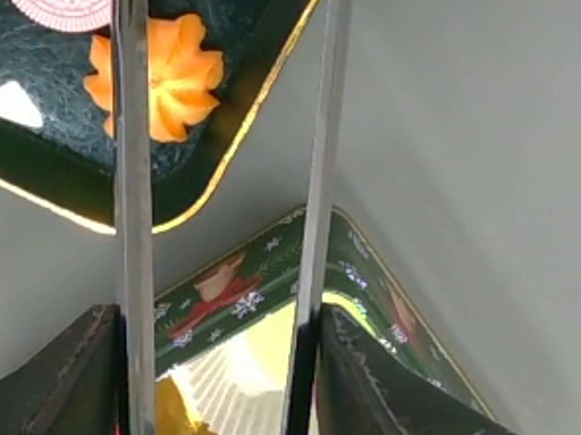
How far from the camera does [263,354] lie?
0.270 meters

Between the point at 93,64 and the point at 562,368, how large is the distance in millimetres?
199

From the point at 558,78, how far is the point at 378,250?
79 millimetres

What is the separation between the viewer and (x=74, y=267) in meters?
0.276

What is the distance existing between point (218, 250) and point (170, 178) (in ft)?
0.109

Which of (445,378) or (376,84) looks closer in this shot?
(376,84)

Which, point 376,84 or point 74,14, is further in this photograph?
point 376,84

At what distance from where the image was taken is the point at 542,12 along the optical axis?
9.38 inches

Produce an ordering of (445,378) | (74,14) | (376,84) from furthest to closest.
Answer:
1. (445,378)
2. (376,84)
3. (74,14)

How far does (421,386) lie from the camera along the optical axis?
104 mm

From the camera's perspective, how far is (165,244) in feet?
0.890

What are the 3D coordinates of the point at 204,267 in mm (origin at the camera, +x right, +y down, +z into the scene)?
(-31, 18, 275)

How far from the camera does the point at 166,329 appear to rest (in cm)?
25.5

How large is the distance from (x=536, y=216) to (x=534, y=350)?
5.4 cm

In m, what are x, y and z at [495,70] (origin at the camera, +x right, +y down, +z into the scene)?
(0.062, -0.045, 0.246)

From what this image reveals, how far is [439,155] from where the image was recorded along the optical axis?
0.258 meters

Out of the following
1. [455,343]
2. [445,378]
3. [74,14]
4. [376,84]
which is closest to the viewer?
[74,14]

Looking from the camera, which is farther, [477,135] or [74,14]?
[477,135]

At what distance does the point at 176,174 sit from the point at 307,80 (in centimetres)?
5.2

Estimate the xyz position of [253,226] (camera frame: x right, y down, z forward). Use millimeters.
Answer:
(-13, 3, 268)

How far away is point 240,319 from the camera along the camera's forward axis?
0.740ft

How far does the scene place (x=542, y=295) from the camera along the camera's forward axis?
0.280 meters

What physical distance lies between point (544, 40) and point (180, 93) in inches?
4.38
